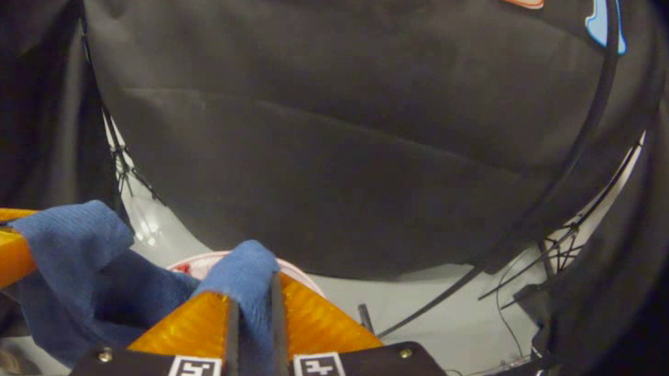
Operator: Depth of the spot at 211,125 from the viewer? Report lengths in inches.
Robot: 23 in
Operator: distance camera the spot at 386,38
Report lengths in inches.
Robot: 17 in
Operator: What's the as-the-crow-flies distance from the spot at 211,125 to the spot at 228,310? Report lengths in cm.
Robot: 57 cm
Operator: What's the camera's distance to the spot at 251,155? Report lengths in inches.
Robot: 25 in
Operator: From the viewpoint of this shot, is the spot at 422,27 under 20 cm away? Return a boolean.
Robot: false
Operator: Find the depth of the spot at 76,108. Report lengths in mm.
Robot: 472 mm
